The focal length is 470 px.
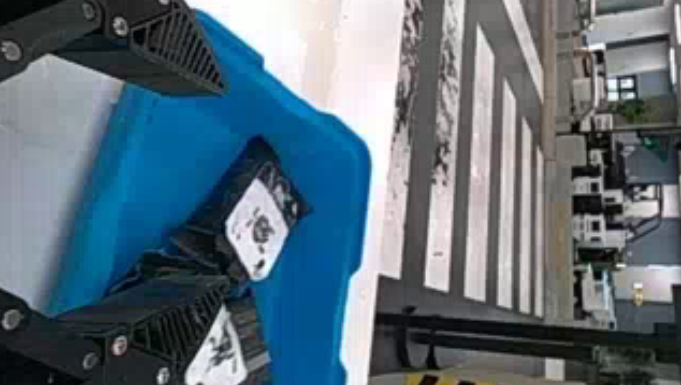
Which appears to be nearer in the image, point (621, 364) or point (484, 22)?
point (484, 22)

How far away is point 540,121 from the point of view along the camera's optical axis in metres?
6.20

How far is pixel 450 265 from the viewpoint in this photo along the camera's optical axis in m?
3.02

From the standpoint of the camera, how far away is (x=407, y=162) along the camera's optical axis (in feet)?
8.21

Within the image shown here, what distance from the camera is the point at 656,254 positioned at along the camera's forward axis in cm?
937.5

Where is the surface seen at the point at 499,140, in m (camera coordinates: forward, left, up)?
(4.252, -1.498, 0.485)

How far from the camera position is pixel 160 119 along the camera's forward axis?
0.34m

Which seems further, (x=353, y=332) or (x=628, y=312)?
(x=628, y=312)

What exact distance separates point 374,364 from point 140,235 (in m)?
1.99

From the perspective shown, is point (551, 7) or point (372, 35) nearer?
point (372, 35)

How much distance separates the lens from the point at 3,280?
262mm

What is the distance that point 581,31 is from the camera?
806.2 cm

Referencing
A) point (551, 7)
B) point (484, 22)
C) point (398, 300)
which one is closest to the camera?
point (398, 300)

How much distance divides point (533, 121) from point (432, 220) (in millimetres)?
3728

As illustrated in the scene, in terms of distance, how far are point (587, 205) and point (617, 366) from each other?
449.9cm

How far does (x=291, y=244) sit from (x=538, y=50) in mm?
6917

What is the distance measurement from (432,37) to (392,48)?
2376 millimetres

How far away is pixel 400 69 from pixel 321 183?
215.4 cm

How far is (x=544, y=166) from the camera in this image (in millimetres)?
6457

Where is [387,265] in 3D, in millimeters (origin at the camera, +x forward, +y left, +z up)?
(2276, -237, -356)

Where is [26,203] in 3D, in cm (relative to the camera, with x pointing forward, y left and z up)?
(27.2, 17.1, -0.6)

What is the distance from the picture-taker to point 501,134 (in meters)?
4.32

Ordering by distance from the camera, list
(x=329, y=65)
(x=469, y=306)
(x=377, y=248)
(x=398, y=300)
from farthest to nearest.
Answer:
(x=469, y=306) > (x=398, y=300) > (x=377, y=248) > (x=329, y=65)
